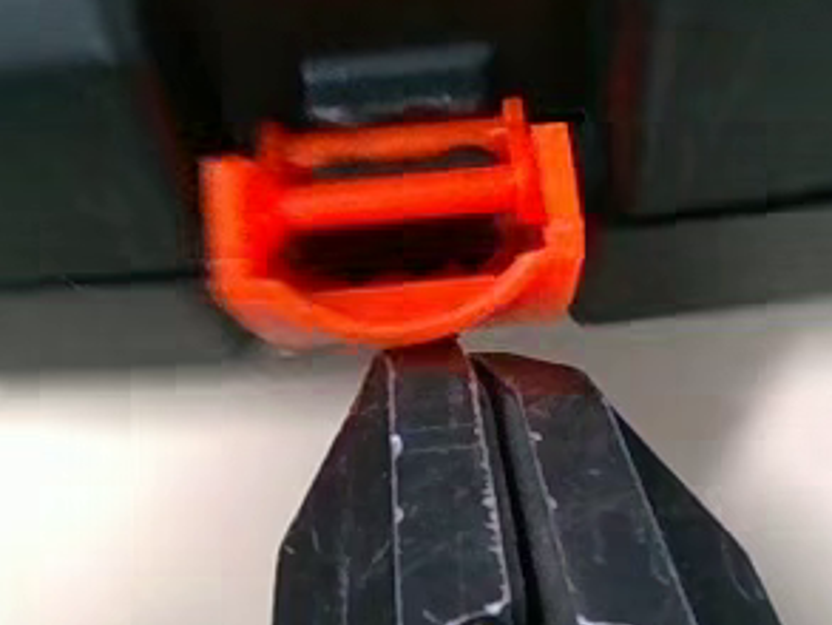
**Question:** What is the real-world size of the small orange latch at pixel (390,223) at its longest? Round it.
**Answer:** 1 inch

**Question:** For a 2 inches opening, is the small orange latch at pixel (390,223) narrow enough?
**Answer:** yep

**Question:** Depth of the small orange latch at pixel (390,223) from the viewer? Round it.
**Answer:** 3 inches

